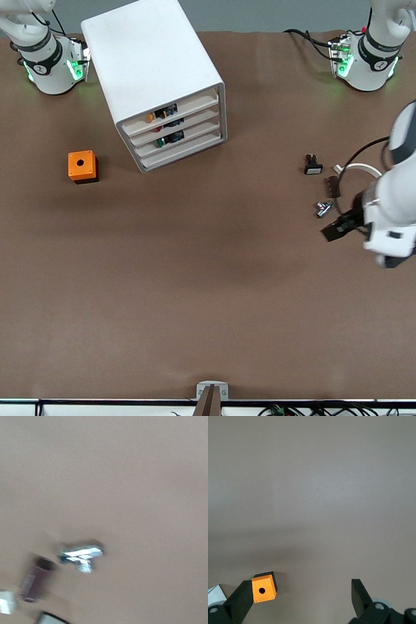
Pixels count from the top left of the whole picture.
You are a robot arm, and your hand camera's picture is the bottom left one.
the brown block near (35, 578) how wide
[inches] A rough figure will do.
1 inch.
